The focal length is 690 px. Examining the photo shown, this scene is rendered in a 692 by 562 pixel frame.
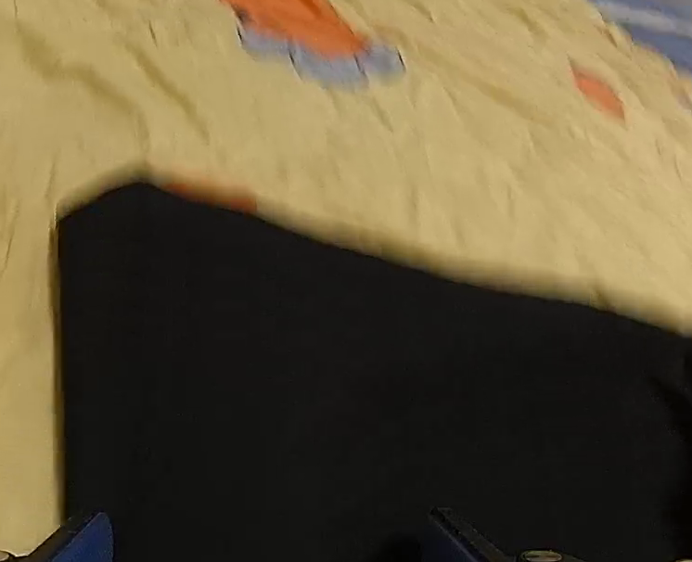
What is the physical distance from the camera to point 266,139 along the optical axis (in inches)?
11.94

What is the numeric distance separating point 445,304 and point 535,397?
4.5 cm

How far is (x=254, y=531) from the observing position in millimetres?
155

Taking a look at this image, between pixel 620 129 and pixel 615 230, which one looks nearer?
pixel 615 230

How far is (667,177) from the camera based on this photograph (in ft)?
1.49

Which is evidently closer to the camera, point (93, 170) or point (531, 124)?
point (93, 170)

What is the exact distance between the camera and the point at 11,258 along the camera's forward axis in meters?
0.21

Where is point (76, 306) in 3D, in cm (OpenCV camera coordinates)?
(-8.0, 0.7, 19.6)

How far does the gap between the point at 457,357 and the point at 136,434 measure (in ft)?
0.35

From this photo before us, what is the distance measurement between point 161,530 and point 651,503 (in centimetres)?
15.8

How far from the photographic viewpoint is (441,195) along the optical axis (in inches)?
12.55

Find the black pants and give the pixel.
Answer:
(351, 389)

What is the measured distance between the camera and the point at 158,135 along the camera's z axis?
0.916 ft

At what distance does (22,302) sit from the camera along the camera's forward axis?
196 millimetres

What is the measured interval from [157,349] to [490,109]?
29.1cm

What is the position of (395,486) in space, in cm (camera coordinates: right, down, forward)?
(1.4, 5.3, 17.7)

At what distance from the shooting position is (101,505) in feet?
0.50

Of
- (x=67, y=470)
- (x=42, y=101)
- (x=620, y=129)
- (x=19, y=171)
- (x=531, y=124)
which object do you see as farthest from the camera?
(x=620, y=129)
